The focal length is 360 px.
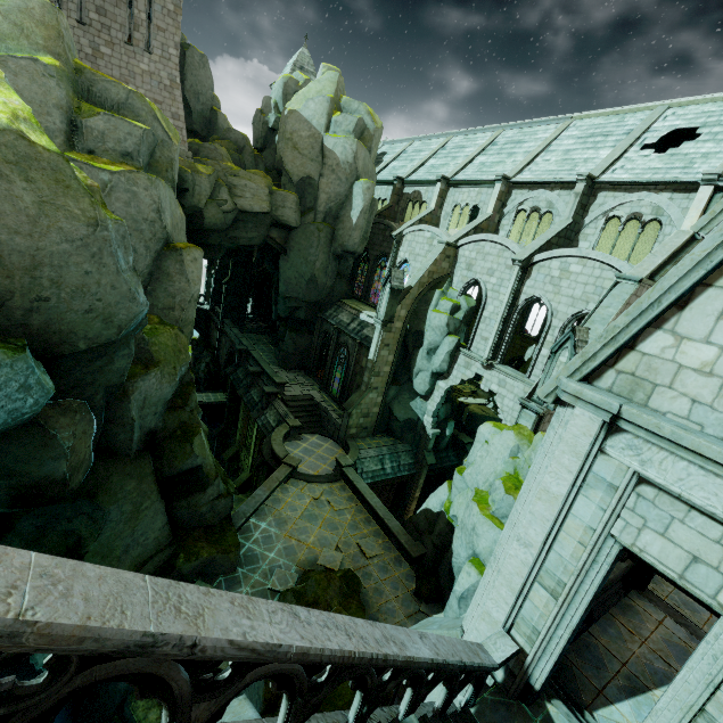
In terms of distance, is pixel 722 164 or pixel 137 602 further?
pixel 722 164

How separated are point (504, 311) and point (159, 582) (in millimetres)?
22039

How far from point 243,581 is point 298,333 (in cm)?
2180

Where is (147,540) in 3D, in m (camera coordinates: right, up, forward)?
(-8.01, -6.68, 13.64)

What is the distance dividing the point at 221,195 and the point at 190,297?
11896 mm

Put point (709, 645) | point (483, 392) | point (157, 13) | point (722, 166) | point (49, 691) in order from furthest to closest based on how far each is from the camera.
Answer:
1. point (483, 392)
2. point (157, 13)
3. point (722, 166)
4. point (709, 645)
5. point (49, 691)

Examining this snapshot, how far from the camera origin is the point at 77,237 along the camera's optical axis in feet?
25.9

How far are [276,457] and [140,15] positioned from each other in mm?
27210

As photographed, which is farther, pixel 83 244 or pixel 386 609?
pixel 386 609

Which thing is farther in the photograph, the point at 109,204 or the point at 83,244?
the point at 109,204

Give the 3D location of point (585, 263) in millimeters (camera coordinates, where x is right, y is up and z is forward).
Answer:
(11315, 4948, 18368)

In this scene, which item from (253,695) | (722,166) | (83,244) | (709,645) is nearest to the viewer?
(709,645)

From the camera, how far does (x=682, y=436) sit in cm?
425

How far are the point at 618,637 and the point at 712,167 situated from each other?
2113 centimetres

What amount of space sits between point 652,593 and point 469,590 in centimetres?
558

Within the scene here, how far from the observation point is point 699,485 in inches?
167

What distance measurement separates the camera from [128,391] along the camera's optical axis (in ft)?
40.2

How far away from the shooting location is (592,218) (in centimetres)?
2122

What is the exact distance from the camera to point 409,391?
27.2 metres

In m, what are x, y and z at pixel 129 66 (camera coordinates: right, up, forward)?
(-13.72, 17.42, 21.50)

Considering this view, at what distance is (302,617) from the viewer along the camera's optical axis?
2.71 metres

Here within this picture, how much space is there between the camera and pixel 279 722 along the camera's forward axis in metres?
2.97

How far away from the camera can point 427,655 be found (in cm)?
382
